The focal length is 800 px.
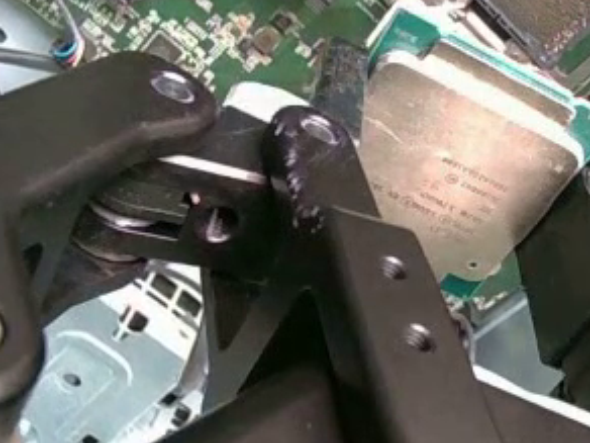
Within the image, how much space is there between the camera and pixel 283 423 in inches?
2.96

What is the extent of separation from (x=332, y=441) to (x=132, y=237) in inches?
1.86

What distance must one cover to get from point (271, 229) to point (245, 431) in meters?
0.044

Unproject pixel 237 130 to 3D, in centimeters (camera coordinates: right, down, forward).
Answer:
(-0.8, -1.3, 12.0)

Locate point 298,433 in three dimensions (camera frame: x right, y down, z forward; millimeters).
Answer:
(0, 19, 75)

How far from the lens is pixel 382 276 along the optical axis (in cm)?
8.7

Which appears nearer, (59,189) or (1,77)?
(59,189)

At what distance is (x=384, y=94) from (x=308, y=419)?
0.076 meters

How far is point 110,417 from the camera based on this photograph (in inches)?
10.76

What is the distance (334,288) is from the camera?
86 mm

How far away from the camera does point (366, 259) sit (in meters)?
0.088

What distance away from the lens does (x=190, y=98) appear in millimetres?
109

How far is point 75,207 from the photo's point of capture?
9.4 cm

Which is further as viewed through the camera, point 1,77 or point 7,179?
point 1,77

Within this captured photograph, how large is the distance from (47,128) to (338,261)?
3.6 cm

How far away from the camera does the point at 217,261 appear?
0.116m

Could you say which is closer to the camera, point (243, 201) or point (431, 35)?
point (243, 201)

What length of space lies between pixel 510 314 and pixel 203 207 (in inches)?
9.07

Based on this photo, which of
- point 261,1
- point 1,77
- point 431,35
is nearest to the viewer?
point 431,35

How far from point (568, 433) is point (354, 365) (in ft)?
0.096

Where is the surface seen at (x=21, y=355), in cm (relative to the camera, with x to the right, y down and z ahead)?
(-2.2, 1.1, 6.8)

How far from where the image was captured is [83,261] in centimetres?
11.0

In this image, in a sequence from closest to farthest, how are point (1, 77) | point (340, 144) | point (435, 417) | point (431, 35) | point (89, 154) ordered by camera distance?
point (435, 417) < point (89, 154) < point (340, 144) < point (431, 35) < point (1, 77)
